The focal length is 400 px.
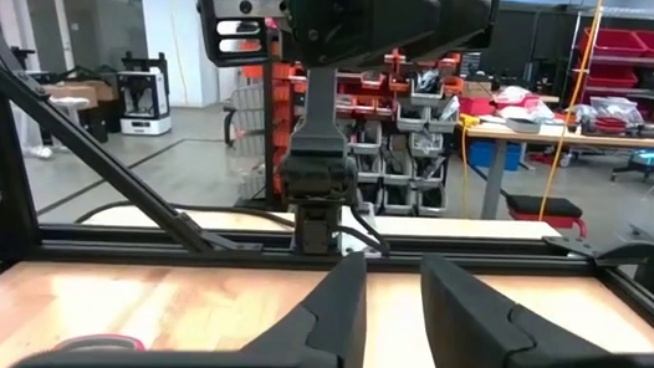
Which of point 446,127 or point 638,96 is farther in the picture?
point 638,96

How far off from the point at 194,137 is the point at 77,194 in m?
1.81

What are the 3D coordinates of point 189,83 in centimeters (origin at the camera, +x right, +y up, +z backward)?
(-168.6, 122.9, -510.5)

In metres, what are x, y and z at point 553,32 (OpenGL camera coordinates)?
(2.197, 1.462, -3.779)

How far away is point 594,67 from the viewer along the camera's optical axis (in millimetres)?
3613

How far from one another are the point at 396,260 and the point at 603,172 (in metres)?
4.49

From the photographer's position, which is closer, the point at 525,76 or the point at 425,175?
the point at 425,175

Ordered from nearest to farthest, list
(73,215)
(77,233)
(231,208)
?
1. (77,233)
2. (231,208)
3. (73,215)

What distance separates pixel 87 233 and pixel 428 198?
177.4cm

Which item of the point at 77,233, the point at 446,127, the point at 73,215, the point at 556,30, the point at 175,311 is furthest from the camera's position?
the point at 556,30

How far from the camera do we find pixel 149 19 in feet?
15.94

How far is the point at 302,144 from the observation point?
0.47 m

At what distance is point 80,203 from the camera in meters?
2.87

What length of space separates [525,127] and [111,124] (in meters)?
4.37

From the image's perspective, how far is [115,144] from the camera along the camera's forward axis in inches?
170.11

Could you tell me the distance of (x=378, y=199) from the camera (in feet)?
6.81

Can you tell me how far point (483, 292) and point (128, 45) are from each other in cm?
557.5

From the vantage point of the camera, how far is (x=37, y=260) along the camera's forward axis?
1.642ft

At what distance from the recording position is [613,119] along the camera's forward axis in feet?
6.65

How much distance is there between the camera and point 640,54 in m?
3.51

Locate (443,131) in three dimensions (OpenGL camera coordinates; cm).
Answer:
(56.8, 25.6, -193.2)

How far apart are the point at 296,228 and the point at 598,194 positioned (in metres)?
3.68
